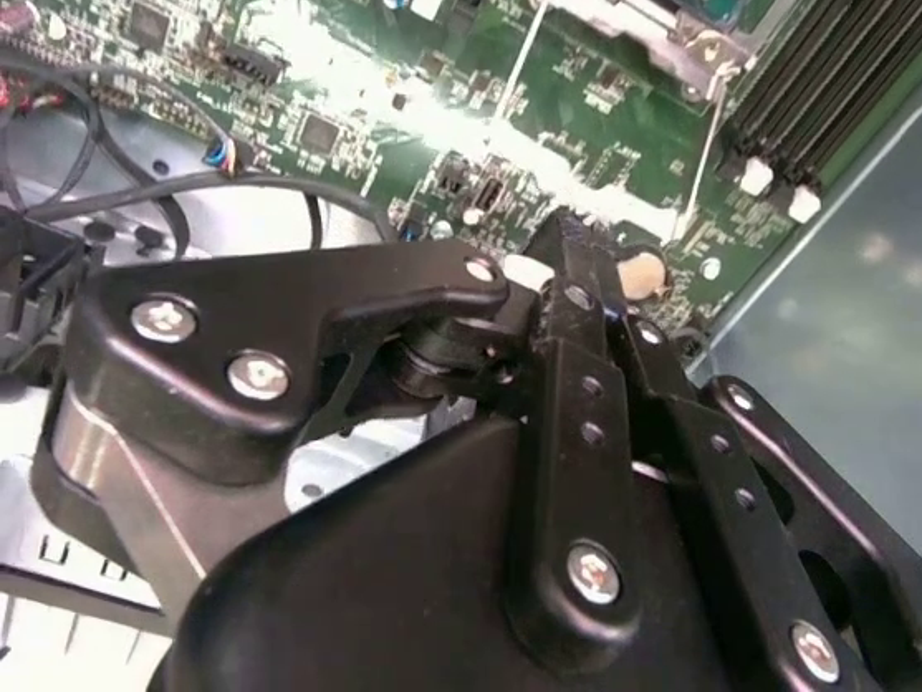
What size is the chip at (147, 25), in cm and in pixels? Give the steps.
Actual span: about 1.3 cm
Endpoints: (142, 46), (153, 6)
Apparent span = sqrt((153 - 142)^2 + (46 - 6)^2) = 41 px
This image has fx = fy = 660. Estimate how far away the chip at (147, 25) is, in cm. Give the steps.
Distance = focal length * actual span / apparent span = 660 * 1.3 / 41 = 20.9 cm
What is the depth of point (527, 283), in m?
0.131
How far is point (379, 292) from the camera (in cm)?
9.4
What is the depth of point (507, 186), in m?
0.230
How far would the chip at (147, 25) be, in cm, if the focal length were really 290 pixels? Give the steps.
Distance = focal length * actual span / apparent span = 290 * 1.3 / 41 = 9.2 cm
